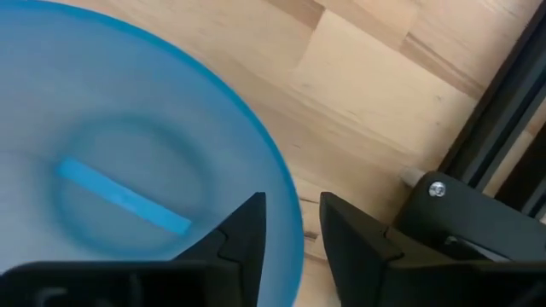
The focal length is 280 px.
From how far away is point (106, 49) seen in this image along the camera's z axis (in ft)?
0.424

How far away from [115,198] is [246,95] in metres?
0.089

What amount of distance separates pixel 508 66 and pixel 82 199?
0.250m

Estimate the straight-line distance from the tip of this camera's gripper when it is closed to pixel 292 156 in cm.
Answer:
5.2

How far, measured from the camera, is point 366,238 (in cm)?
6.9

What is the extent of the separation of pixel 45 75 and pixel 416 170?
0.669 feet

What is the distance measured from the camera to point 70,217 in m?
0.147

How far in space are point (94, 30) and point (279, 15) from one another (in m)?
0.088

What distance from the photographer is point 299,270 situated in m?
0.166

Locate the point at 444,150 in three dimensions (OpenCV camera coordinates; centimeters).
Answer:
(10.7, -0.3, 17.0)

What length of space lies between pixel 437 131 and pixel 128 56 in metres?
0.175

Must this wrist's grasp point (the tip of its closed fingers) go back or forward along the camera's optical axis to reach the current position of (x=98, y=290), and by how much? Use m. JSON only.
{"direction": "back", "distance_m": 0.074}

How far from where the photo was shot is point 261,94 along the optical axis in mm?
148

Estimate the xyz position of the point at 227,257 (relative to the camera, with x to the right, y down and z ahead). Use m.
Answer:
(-0.009, 0.022, 0.059)

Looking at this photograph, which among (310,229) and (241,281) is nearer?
(241,281)

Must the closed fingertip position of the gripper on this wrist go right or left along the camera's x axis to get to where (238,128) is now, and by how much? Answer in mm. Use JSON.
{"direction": "left", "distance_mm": 28}

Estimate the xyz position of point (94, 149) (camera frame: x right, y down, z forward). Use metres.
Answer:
(-0.091, -0.003, 0.141)

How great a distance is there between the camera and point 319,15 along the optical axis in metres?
0.141

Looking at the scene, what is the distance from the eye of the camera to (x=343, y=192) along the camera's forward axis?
6.61 inches

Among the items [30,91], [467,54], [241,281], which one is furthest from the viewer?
[467,54]

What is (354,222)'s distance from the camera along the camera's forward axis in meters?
0.079

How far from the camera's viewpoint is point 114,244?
0.154 meters

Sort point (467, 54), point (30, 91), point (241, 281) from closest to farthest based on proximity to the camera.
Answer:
point (241, 281), point (30, 91), point (467, 54)

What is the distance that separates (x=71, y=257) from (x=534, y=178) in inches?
10.89

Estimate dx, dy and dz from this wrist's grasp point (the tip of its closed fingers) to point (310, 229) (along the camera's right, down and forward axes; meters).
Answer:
(0.013, 0.028, 0.062)
